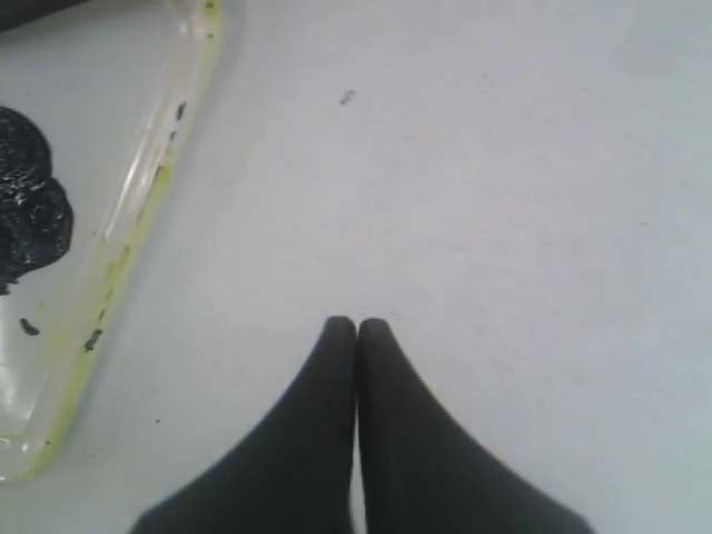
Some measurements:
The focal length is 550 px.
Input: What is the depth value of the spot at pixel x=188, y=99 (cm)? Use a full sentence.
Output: The z-distance from the camera to the spot at pixel x=188, y=99 is 23.6 cm.
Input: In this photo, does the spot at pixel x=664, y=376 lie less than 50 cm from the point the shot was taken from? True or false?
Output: True
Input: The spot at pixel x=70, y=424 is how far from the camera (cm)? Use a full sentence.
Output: The spot at pixel x=70, y=424 appears at a camera distance of 27.0 cm.
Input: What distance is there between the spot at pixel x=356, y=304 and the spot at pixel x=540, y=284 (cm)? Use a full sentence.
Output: The segment joining the spot at pixel x=356, y=304 and the spot at pixel x=540, y=284 has a length of 8.8 cm.
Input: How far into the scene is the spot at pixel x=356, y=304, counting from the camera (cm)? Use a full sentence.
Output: The depth of the spot at pixel x=356, y=304 is 26.0 cm.
